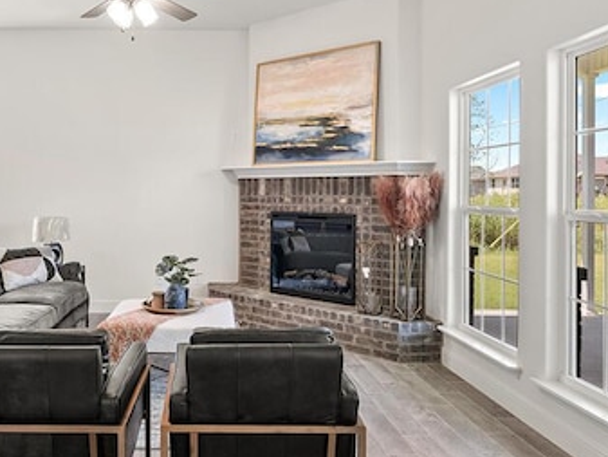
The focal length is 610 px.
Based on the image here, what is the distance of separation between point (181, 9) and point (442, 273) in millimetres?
2875

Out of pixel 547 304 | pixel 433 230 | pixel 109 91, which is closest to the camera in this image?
pixel 547 304

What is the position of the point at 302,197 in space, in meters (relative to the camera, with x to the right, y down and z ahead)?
(-0.04, -0.31, 5.99)

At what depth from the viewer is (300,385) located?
2.26m

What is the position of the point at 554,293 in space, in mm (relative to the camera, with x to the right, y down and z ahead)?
(1354, 347, 3636)

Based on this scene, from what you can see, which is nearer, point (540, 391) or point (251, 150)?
point (540, 391)

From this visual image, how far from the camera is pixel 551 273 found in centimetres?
362

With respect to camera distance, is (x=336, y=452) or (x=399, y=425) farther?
(x=399, y=425)

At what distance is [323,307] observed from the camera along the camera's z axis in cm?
557

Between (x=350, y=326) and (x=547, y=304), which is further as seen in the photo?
(x=350, y=326)

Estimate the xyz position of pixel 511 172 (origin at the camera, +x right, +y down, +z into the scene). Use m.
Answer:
(1.33, -0.38, 4.23)

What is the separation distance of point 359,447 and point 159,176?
15.6 ft

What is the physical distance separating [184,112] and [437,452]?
4.39 meters

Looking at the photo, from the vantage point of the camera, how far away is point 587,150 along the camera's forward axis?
347cm

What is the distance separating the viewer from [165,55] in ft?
20.9

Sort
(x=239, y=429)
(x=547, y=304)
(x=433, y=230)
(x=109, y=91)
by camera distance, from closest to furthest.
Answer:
(x=239, y=429) < (x=547, y=304) < (x=433, y=230) < (x=109, y=91)

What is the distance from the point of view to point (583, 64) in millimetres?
3469

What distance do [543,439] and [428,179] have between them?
212 cm

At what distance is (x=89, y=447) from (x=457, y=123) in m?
3.72

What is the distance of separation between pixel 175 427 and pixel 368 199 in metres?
3.61

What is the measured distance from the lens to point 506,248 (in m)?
4.30

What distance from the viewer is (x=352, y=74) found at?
5.62m

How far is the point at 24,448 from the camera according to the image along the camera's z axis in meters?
2.20
